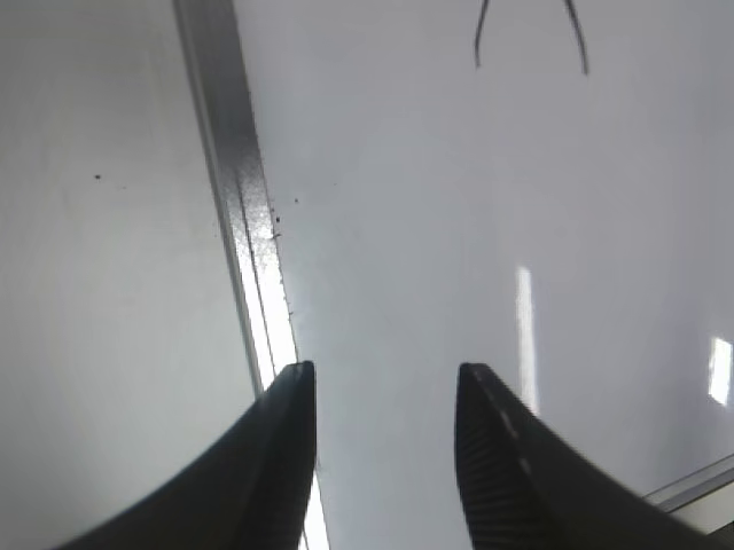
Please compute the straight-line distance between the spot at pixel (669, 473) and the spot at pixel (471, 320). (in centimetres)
18.8
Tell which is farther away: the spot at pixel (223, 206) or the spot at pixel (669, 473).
spot at pixel (669, 473)
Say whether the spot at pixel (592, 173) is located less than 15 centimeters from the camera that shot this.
no
